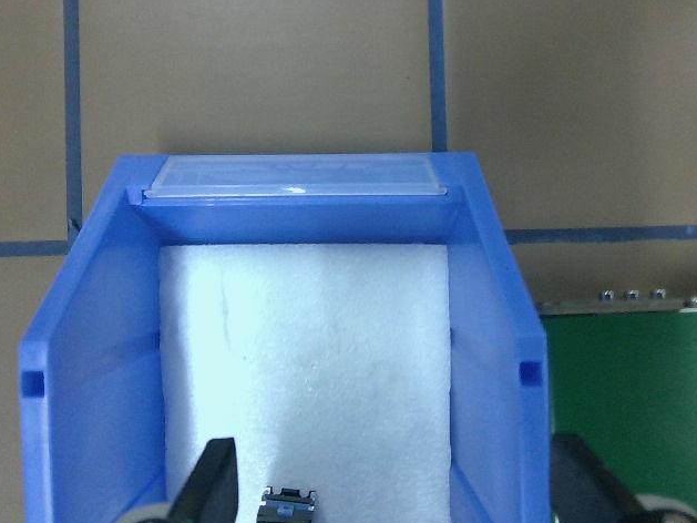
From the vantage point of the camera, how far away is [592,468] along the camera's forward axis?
12.6 cm

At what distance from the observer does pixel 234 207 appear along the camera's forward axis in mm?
298

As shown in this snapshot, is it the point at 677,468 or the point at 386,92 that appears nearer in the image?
the point at 677,468

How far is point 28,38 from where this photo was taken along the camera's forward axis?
0.368 m

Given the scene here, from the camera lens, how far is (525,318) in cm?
22.1

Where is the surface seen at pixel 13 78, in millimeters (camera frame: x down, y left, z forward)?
(-131, 238, 369)

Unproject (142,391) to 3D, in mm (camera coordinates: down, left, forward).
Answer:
(77, 122, 305)

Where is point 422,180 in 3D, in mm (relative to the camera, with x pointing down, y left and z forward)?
(-48, -44, 305)

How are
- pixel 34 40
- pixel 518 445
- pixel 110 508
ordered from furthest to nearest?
pixel 34 40 > pixel 110 508 > pixel 518 445

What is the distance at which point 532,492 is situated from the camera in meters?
0.212

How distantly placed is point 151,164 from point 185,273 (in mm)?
71

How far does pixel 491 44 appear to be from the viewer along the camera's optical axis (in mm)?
373

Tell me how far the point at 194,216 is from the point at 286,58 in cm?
14.4

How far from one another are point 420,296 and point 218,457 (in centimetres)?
21.5

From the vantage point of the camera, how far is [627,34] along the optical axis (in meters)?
0.373

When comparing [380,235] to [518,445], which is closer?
[518,445]

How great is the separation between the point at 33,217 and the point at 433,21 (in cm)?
32.0

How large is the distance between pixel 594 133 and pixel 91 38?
370 millimetres

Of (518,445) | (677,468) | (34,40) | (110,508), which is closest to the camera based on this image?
(518,445)

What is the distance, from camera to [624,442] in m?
0.304

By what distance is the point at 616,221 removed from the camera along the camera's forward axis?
380 millimetres

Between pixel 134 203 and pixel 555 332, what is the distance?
0.845 feet

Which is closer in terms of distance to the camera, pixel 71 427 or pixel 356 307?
pixel 71 427
